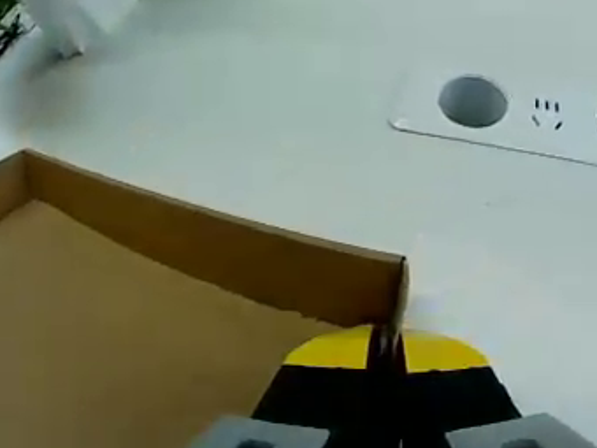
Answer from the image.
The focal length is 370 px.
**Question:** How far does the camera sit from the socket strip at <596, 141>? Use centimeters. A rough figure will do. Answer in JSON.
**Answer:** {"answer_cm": 15}

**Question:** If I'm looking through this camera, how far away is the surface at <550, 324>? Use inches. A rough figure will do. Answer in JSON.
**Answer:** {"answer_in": 5}

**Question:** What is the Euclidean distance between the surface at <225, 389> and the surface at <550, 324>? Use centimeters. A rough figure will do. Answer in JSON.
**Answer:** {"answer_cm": 14}

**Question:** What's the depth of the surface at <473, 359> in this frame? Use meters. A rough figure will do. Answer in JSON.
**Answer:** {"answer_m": 0.09}

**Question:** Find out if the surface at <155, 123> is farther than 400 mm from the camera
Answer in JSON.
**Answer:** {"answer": false}

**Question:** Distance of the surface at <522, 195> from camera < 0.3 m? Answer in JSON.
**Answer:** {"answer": true}

